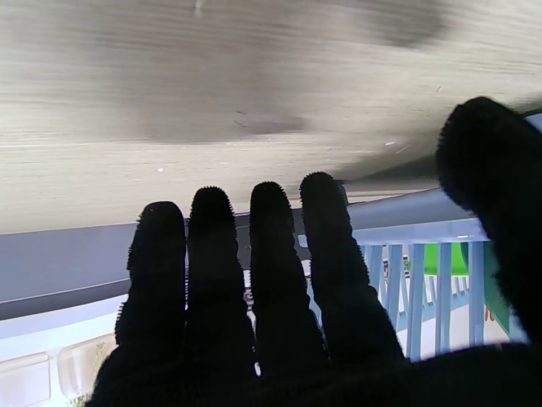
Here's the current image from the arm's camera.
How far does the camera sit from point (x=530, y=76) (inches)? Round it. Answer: 5
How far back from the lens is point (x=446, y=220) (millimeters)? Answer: 198
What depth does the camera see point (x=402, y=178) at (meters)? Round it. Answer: 0.35
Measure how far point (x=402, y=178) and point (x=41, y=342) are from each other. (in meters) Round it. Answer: 0.56
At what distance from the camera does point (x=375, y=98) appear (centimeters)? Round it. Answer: 13
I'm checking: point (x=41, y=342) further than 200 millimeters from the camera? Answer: yes
